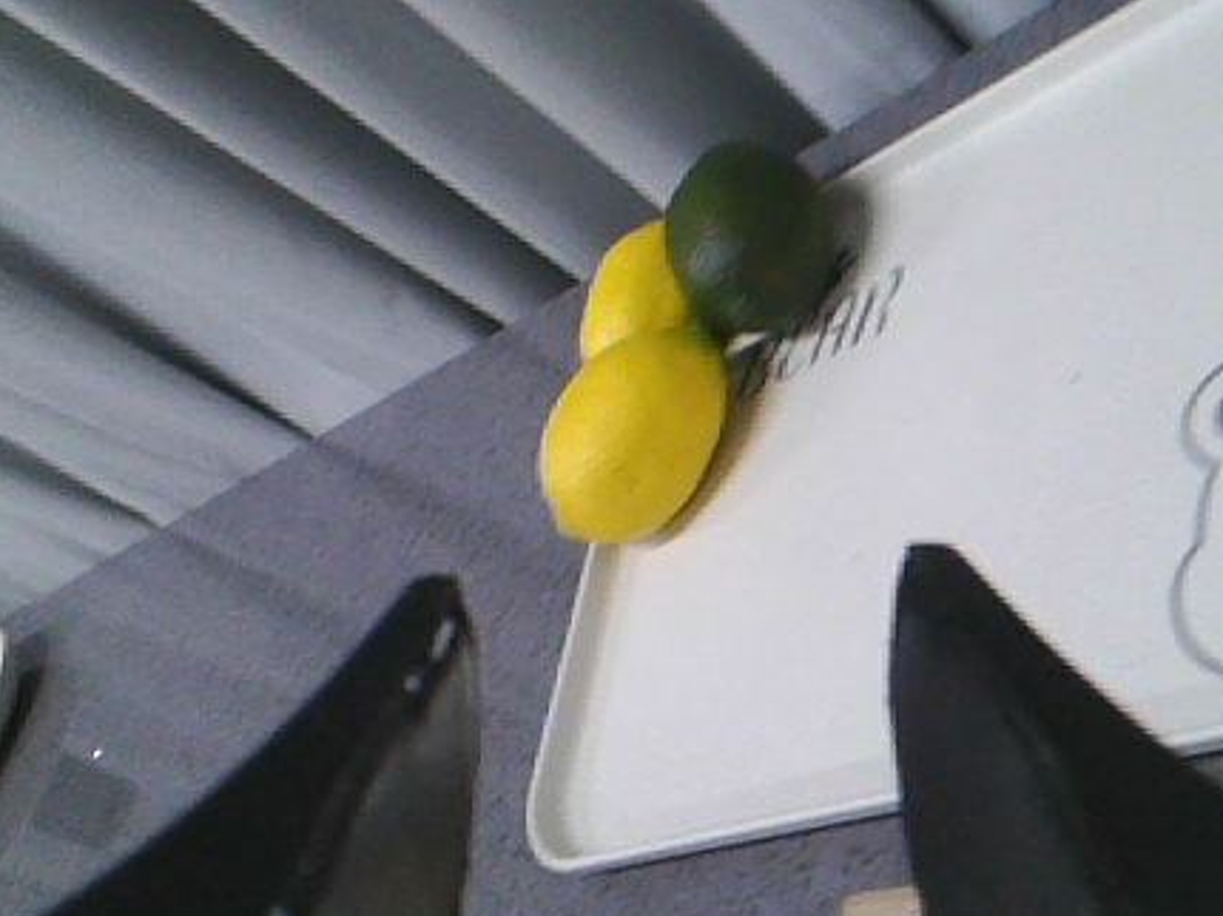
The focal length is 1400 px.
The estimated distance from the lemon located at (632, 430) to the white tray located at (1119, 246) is 18.2 centimeters.
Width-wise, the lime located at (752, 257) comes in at 6.3 centimeters.
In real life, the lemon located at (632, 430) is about 8.4 centimeters long.
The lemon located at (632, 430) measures 6.0 centimeters across.
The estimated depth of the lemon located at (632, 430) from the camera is 51.1 centimeters.
